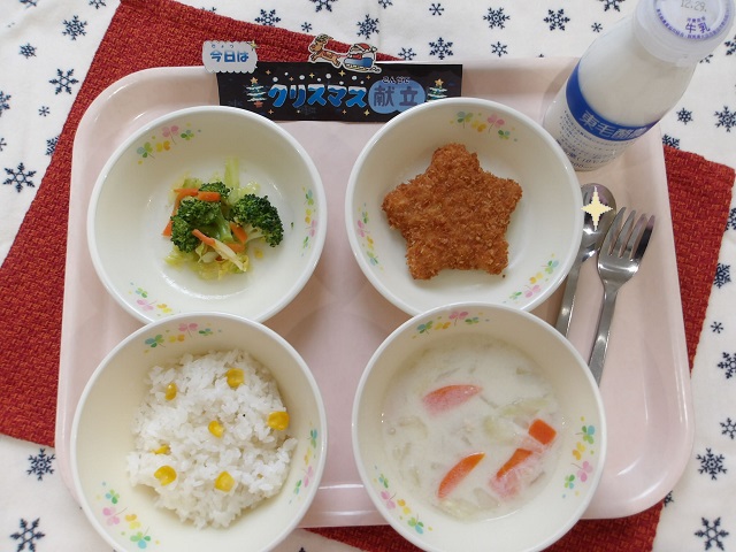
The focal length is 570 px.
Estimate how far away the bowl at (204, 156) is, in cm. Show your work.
Endpoints: (87, 214), (327, 214)
True size ≈ 15.2 cm
Apparent size = 327 - 87 = 240 px
Depth = focal length · true size / apparent size = 570 · 15.2 / 240 = 36.1 cm
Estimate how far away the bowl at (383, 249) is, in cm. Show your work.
Endpoints: (344, 203), (583, 203)
True size ≈ 15.0 cm
Apparent size = 583 - 344 = 239 px
Depth = focal length · true size / apparent size = 570 · 15.0 / 239 = 35.8 cm
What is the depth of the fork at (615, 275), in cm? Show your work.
Endpoints: (653, 215), (595, 381)
True size ≈ 11.1 cm
Apparent size = √((653 - 595)² + (381 - 215)²) = 176 px
Depth = focal length · true size / apparent size = 570 · 11.1 / 176 = 35.9 cm
